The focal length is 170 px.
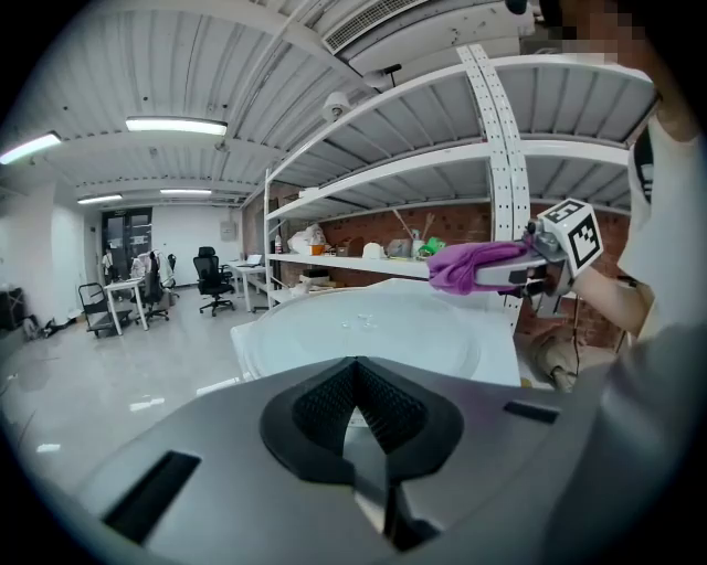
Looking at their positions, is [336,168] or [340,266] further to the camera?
[336,168]

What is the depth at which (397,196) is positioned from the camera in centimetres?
106.6

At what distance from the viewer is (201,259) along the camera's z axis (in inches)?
93.40

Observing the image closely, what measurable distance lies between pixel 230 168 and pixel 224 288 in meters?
2.59

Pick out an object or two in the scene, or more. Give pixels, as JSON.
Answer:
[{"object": "plate", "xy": [365, 328]}]

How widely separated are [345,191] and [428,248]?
651mm

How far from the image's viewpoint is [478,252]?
18.8cm

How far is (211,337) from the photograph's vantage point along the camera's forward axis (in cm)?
175.7

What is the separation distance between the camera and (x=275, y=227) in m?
1.75

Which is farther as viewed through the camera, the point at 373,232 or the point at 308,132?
the point at 308,132

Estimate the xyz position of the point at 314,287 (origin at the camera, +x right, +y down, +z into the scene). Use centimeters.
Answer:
(-39.0, 9.5, 159.4)

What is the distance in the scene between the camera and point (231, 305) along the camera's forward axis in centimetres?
275.5

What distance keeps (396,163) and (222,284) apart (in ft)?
11.56

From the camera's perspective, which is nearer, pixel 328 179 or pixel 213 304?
pixel 328 179

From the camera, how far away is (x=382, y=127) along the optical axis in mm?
826

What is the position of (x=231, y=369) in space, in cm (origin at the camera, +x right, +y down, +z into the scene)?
(-120.4, 90.0, 129.4)

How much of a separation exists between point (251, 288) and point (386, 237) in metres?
4.02

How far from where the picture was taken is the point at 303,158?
3.886ft
